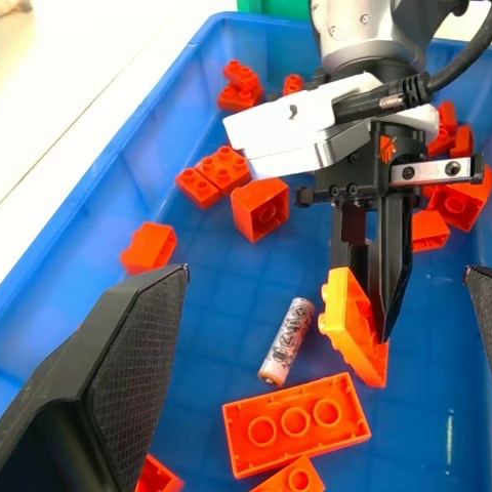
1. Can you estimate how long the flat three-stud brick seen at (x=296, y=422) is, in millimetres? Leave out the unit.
57
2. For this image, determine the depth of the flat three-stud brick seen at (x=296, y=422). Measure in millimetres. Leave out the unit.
167
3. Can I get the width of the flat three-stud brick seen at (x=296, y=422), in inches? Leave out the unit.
1.1
